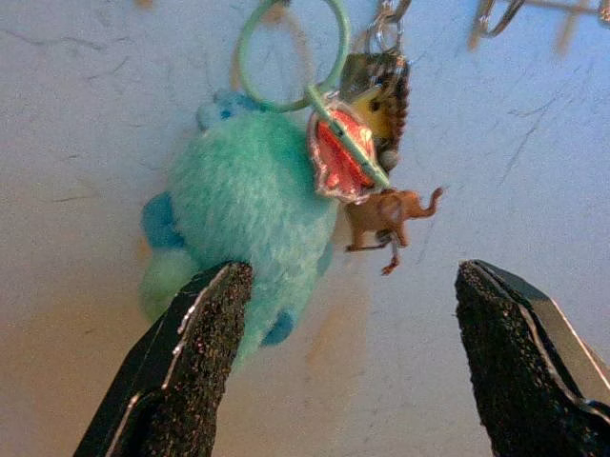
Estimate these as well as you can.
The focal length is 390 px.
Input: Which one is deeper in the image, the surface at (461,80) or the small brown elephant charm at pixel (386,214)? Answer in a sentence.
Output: Of the small brown elephant charm at pixel (386,214) and the surface at (461,80), the camera is farther from the surface at (461,80).
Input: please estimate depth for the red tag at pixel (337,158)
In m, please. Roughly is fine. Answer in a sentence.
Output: The red tag at pixel (337,158) has a depth from the camera of 0.11 m.
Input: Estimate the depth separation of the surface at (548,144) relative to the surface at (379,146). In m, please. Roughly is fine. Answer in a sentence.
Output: The extra depth of the surface at (548,144) over the surface at (379,146) is 0.05 m.
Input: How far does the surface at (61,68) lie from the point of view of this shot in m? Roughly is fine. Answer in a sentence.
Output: The distance from the camera to the surface at (61,68) is 0.12 m.
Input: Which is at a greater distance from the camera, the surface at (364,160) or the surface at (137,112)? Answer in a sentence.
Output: Seen from the camera, of the surface at (364,160) and the surface at (137,112) the further one is the surface at (137,112).
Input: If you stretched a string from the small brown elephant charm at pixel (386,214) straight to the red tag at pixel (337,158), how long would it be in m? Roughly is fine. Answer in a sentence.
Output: The real-world distance between the small brown elephant charm at pixel (386,214) and the red tag at pixel (337,158) is approximately 0.03 m.
